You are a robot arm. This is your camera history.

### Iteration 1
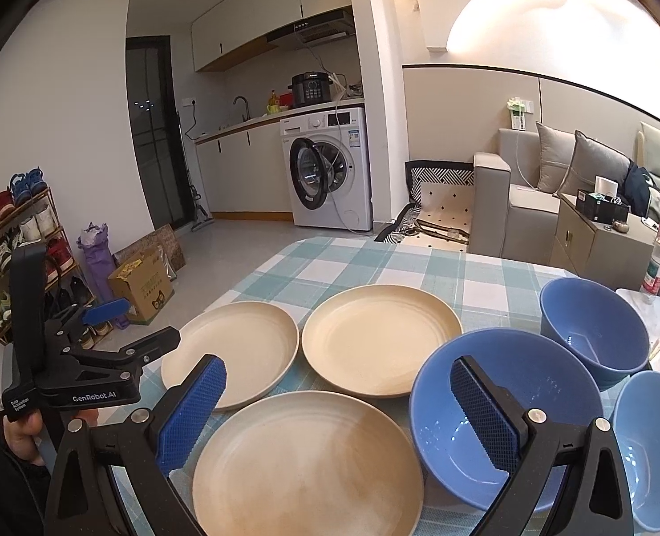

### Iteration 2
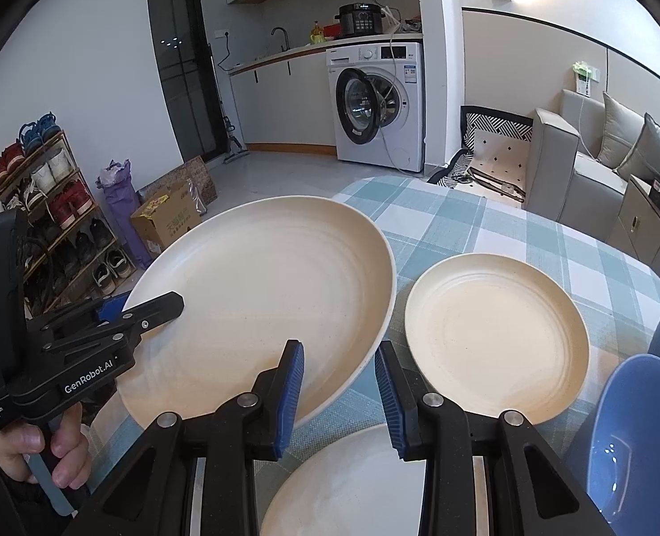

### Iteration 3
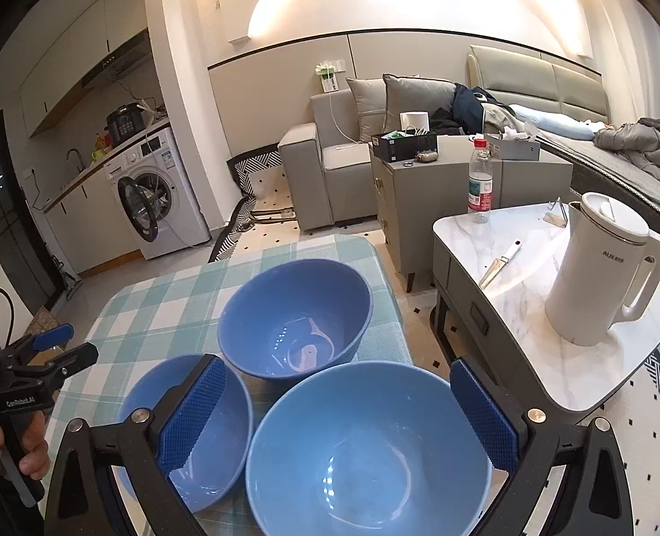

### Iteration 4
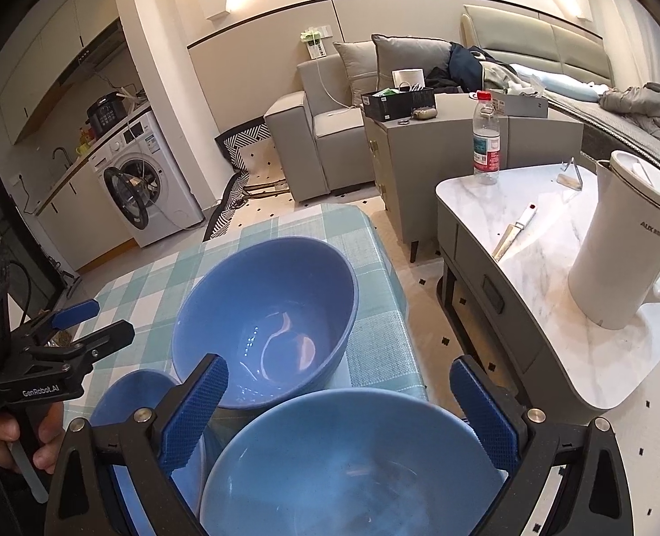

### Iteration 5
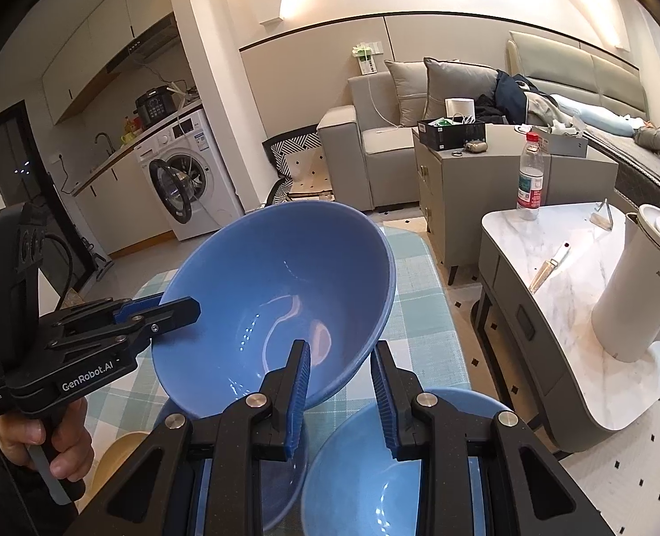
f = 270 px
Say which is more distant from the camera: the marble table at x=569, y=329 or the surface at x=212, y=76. surface at x=212, y=76
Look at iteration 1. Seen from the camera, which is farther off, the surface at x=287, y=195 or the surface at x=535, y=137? surface at x=287, y=195
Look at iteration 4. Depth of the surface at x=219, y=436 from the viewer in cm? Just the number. 21.6
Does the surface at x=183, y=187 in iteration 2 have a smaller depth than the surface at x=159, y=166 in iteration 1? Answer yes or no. yes
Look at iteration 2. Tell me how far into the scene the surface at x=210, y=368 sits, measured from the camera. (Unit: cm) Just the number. 14.7
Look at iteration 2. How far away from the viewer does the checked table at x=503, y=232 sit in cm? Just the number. 34.7
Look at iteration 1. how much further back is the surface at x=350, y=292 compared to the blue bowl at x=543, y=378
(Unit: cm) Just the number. 22.4
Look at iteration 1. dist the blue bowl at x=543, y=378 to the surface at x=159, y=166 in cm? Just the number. 286.0
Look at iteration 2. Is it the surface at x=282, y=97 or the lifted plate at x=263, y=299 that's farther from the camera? surface at x=282, y=97
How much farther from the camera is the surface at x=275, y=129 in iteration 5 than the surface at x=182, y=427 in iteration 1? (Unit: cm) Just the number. 180.5
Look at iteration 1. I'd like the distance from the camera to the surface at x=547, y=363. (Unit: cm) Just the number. 17.9
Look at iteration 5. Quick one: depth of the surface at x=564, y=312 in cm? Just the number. 34.6
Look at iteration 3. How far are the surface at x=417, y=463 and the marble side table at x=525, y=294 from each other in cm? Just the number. 41.1
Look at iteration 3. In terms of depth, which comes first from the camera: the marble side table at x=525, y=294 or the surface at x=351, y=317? surface at x=351, y=317
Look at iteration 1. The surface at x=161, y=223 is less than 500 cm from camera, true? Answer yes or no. yes
